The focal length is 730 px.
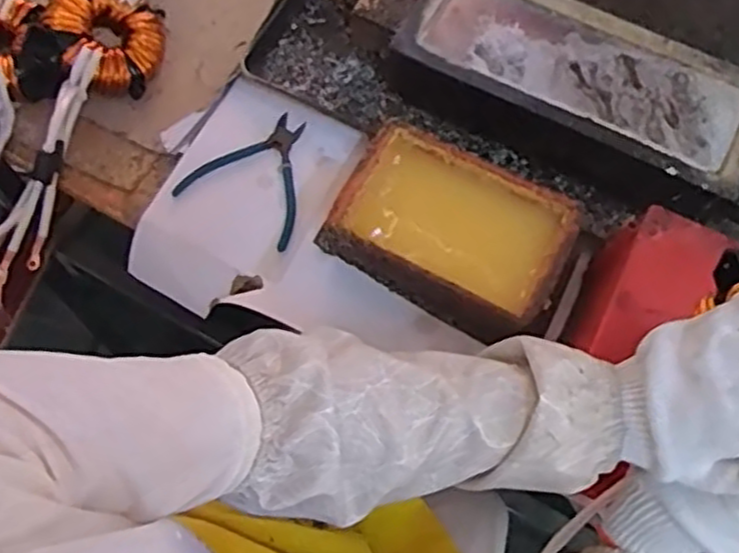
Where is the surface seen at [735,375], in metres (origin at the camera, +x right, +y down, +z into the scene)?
(0.199, 0.054, 0.407)

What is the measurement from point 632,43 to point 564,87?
0.290ft

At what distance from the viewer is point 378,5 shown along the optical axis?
725 mm

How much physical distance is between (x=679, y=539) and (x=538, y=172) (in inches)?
15.10

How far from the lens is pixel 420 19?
2.333 ft

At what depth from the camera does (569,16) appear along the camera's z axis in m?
0.719

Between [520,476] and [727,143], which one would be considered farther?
[727,143]

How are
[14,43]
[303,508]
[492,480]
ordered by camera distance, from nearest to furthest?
[303,508] → [492,480] → [14,43]

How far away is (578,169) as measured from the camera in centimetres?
72.7

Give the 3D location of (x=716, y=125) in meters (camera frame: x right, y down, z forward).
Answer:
(0.314, -0.137, 0.675)

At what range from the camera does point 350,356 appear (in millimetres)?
436

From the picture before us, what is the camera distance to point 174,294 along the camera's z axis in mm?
695

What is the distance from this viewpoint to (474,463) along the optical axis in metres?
0.448

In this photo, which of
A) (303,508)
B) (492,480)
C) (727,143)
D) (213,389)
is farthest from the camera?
(727,143)

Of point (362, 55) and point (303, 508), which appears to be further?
point (362, 55)

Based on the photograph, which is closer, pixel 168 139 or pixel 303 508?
pixel 303 508

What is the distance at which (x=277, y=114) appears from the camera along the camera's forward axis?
751mm

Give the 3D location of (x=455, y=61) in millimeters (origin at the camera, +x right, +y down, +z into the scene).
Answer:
(81, -204, 694)

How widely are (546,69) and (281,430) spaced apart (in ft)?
1.517

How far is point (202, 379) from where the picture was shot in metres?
0.378

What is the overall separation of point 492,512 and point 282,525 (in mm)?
215

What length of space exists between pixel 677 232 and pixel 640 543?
25.5 cm

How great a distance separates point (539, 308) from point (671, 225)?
124 mm
